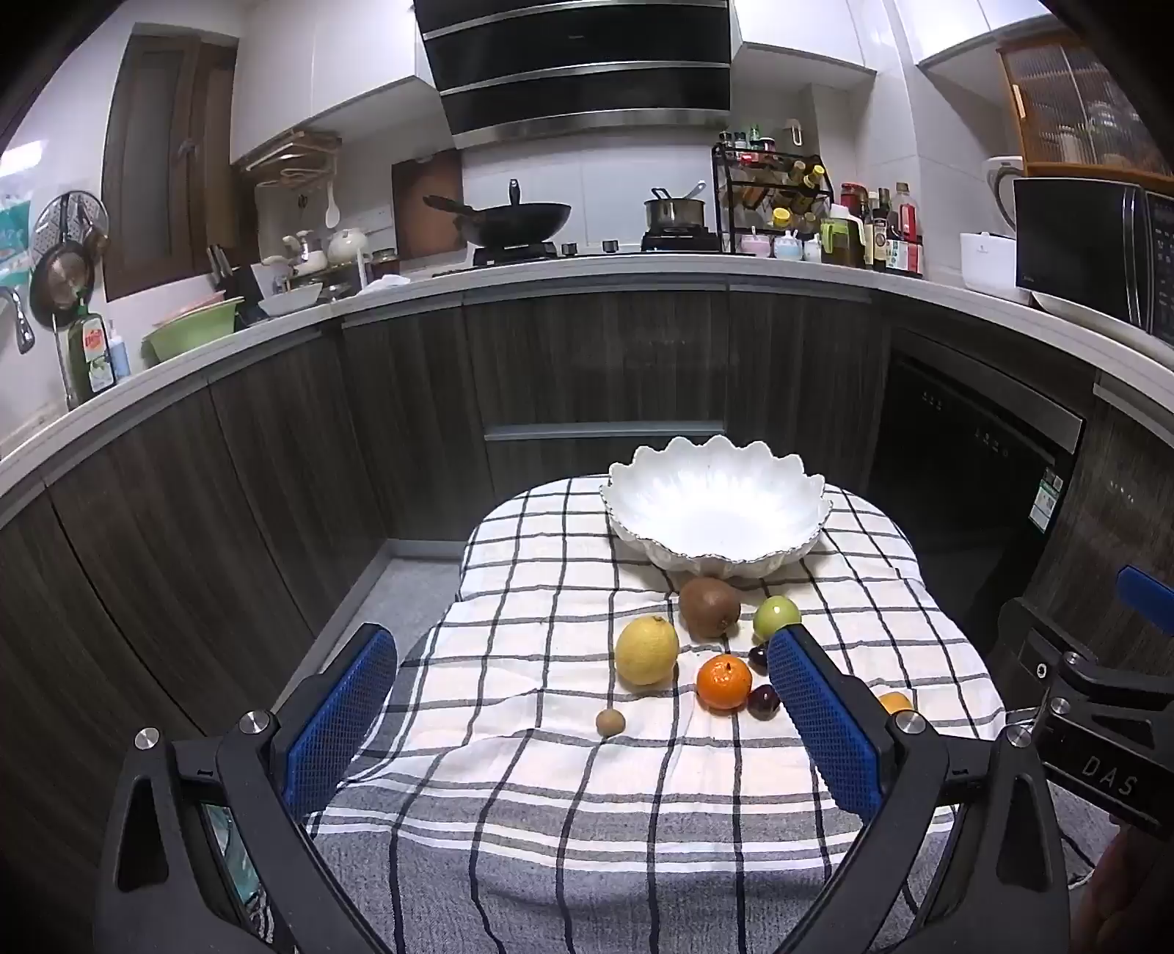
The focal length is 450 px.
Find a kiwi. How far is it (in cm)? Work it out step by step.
Position in the image: (711, 604)
Endpoints: (710, 577), (710, 638)
Span in the image = 638 − 577 = 61 px
True span ≈ 5.8 cm
Depth = focal length × true span / span in the image = 450 × 5.8 / 61 = 42.8 cm
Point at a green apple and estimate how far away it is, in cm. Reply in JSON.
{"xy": [776, 610], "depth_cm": 38.1}
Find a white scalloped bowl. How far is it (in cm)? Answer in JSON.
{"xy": [715, 508], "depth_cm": 60.8}
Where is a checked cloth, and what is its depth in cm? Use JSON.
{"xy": [483, 820], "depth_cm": 26.3}
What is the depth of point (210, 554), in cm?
62.6
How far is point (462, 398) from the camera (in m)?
1.06
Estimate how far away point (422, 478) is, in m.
1.19
